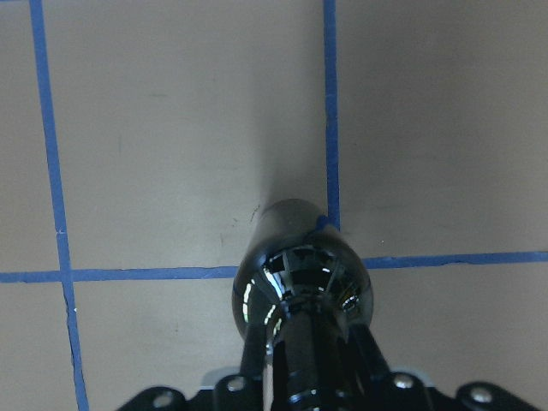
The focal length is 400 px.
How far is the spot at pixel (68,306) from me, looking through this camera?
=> 0.359 m
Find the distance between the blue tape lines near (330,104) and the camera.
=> 0.333 m
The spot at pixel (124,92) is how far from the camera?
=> 0.332 m
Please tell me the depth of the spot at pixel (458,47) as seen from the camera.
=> 0.327 m
